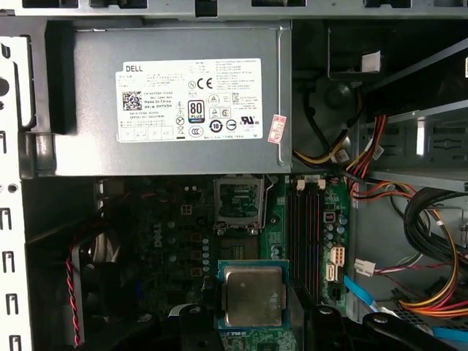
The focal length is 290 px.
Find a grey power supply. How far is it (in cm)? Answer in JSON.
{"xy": [169, 102], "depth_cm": 15.4}
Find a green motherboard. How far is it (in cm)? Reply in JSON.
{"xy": [176, 226], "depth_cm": 30.0}
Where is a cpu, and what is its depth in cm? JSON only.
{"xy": [253, 295], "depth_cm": 15.1}
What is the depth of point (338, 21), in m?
0.150
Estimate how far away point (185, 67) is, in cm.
15.3
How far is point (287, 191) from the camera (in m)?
0.301
